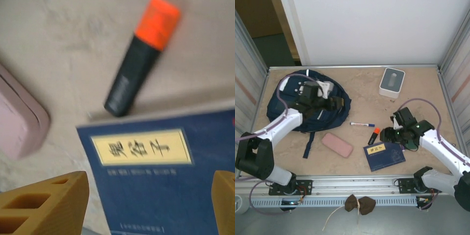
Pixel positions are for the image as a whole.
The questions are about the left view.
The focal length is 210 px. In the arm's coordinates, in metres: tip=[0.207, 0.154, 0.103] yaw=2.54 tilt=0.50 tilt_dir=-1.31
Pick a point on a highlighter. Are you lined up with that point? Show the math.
Highlighter: at (142, 54)
Going straight down, the gripper lands at: (188, 135)
Offset right in the picture ~ -0.040 m
Offset up in the picture ~ 0.061 m
Picture right, in the arm's axes = (cos(yaw), sin(yaw)) = (cos(2.54), sin(2.54)) = (-0.824, 0.566)
Picture up, in the arm's axes = (-sin(yaw), cos(yaw)) = (-0.566, -0.824)
Move = offset right * picture right + offset up * picture up = -0.040 * (-0.824, 0.566) + 0.061 * (-0.566, -0.824) = (-0.002, -0.073) m
Goal = tip + move = (0.207, 0.154) + (-0.002, -0.073) = (0.205, 0.081) m
Length of the move = sqrt((-0.002)**2 + (-0.073)**2) = 0.073 m
Lined up (within 0.02 m)? 0.073 >= 0.02, so no
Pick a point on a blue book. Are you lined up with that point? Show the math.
Blue book: at (204, 165)
Going straight down, the gripper lands at: (188, 135)
Offset right in the picture ~ 0.011 m
Offset up in the picture ~ -0.025 m
Picture right, in the arm's axes = (cos(yaw), sin(yaw)) = (cos(2.54), sin(2.54)) = (-0.824, 0.566)
Picture up, in the arm's axes = (-sin(yaw), cos(yaw)) = (-0.566, -0.824)
Move = offset right * picture right + offset up * picture up = 0.011 * (-0.824, 0.566) + (-0.025) * (-0.566, -0.824) = (0.005, 0.027) m
Goal = tip + move = (0.207, 0.154) + (0.005, 0.027) = (0.212, 0.181) m
Length of the move = sqrt(0.005**2 + 0.027**2) = 0.027 m
Lined up (within 0.02 m)? 0.027 >= 0.02, so no
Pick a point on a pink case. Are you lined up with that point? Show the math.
Pink case: at (5, 111)
Going straight down, the gripper lands at: (188, 135)
Offset right in the picture ~ -0.201 m
Offset up in the picture ~ 0.006 m
Picture right, in the arm's axes = (cos(yaw), sin(yaw)) = (cos(2.54), sin(2.54)) = (-0.824, 0.566)
Picture up, in the arm's axes = (-sin(yaw), cos(yaw)) = (-0.566, -0.824)
Move = offset right * picture right + offset up * picture up = -0.201 * (-0.824, 0.566) + 0.006 * (-0.566, -0.824) = (0.162, -0.119) m
Goal = tip + move = (0.207, 0.154) + (0.162, -0.119) = (0.369, 0.035) m
Length of the move = sqrt(0.162**2 + (-0.119)**2) = 0.201 m
Lined up (within 0.02 m)? 0.201 >= 0.02, so no
